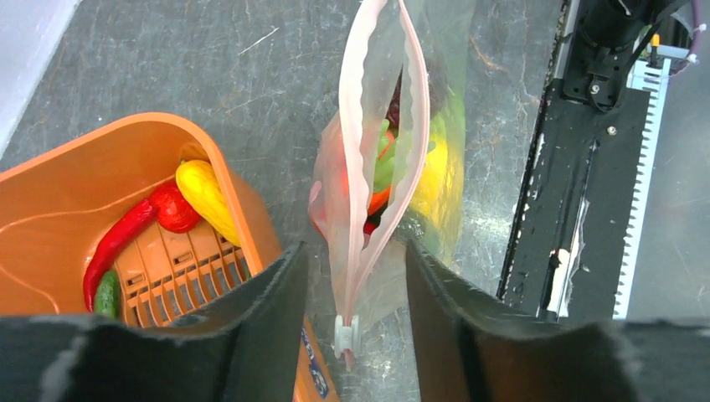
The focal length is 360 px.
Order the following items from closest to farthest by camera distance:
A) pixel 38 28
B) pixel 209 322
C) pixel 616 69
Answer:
pixel 209 322 < pixel 616 69 < pixel 38 28

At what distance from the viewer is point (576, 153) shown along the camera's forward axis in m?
0.429

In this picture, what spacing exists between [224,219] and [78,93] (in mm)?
358

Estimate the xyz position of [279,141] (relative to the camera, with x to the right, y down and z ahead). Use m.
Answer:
(-0.106, -0.080, 0.474)

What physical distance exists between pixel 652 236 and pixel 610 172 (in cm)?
8.2

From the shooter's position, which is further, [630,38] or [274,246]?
[630,38]

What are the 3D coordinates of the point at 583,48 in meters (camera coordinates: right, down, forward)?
(0.277, -0.190, 0.446)

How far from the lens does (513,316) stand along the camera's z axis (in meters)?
0.073

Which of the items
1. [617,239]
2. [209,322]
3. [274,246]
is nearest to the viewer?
[209,322]

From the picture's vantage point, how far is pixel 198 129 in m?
0.300

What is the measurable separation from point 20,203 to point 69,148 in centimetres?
9.2

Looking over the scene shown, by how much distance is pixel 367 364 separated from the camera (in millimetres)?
404

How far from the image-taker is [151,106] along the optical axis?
50.6cm

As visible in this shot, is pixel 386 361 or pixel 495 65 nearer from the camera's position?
pixel 386 361

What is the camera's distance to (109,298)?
16.07 inches

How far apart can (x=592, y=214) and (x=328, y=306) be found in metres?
0.320

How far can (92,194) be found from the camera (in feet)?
1.252

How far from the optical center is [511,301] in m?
0.402

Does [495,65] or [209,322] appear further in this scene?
[495,65]

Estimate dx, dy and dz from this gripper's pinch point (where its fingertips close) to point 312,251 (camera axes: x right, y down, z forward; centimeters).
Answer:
(-5.6, 4.1, 28.9)

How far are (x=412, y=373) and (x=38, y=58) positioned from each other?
69.6 centimetres

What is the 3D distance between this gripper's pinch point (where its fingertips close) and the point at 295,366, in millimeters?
51

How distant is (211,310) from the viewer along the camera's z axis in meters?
0.081

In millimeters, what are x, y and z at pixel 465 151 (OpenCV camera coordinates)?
(129, -62, 445)

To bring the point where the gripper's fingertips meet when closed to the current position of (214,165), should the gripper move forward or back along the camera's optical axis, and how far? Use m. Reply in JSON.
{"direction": "forward", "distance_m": 0.142}

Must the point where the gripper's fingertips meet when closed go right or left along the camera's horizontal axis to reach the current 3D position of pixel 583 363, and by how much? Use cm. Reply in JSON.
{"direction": "right", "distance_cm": 2.4}

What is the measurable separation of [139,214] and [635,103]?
0.600m
